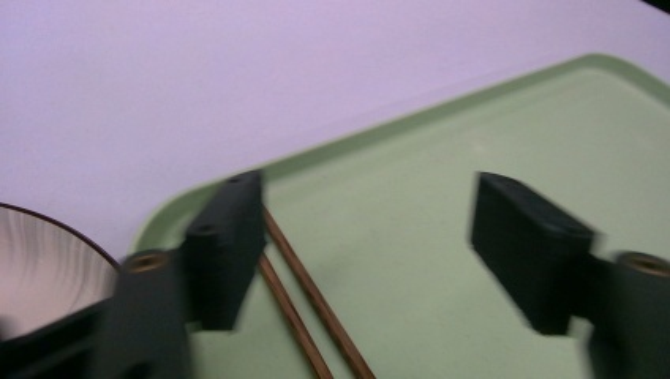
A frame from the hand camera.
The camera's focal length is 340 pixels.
What's the depth of the chopsticks near column 316, row 308 in this frame? Reply in plain English.
The z-distance from the camera to the chopsticks near column 316, row 308 is 13.5cm.
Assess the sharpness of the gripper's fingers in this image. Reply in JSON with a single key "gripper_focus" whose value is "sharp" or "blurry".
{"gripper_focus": "blurry"}
Tell me the distance between the camera and the spot at column 563, row 147. Reply in plain English.
The spot at column 563, row 147 is at a depth of 21.6cm.
distance camera the spot at column 297, row 130
Reply in plain English.
The spot at column 297, row 130 lies at roughly 19.3cm from the camera.
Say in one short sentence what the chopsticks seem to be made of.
The chopsticks seem to be made of brown wood.
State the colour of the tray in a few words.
Pale green
